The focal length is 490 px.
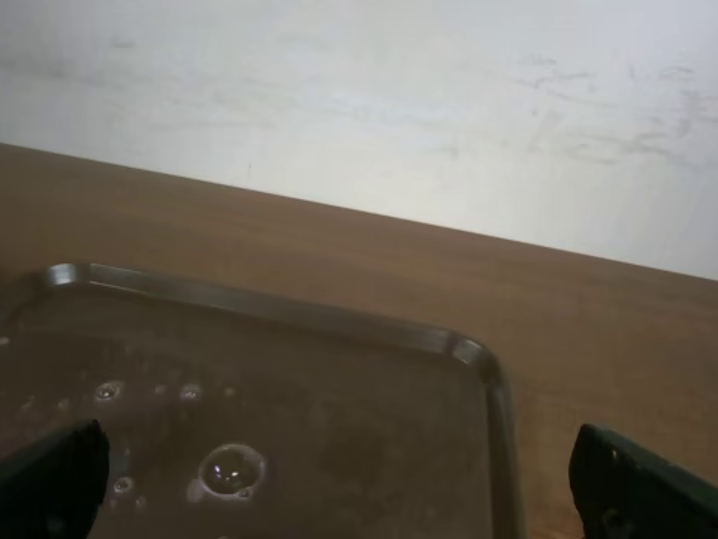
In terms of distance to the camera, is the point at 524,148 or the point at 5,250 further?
the point at 524,148

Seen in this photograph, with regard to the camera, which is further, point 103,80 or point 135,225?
point 103,80

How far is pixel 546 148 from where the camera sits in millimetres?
556

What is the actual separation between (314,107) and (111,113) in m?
0.319

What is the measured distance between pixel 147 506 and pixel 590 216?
0.535 metres

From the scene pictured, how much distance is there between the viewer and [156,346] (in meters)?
0.366

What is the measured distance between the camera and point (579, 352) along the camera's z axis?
1.379ft

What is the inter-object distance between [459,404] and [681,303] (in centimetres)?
31.9

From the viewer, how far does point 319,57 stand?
1.895 feet

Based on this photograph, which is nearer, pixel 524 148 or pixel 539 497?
pixel 539 497

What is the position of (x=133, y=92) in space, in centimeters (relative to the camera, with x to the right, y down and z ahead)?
(-31.8, -25.0, 66.6)

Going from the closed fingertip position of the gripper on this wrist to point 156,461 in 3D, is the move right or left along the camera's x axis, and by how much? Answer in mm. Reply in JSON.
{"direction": "left", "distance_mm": 114}

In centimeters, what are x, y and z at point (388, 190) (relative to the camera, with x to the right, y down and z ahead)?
(3.7, -10.2, 63.1)

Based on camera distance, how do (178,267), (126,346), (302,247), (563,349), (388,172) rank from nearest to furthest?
(126,346)
(563,349)
(178,267)
(302,247)
(388,172)

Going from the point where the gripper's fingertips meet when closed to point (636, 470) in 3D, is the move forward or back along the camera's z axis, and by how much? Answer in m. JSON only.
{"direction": "back", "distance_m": 0.018}

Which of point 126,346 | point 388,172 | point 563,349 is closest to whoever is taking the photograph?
point 126,346

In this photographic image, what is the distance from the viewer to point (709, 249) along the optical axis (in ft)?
1.827

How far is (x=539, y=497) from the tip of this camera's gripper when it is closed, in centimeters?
24.5

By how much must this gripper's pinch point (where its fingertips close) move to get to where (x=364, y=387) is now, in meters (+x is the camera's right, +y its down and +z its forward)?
(0.008, 0.050, 0.257)

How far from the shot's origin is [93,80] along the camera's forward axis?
26.57 inches

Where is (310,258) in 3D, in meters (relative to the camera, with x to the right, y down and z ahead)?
(-0.053, -0.012, 0.524)

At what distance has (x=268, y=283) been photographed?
46.9 centimetres

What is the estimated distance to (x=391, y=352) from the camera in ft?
1.279

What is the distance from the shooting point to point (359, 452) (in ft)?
0.987

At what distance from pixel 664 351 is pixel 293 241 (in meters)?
0.377

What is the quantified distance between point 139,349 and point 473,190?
16.51 inches

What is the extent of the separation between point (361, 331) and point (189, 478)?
17.9cm
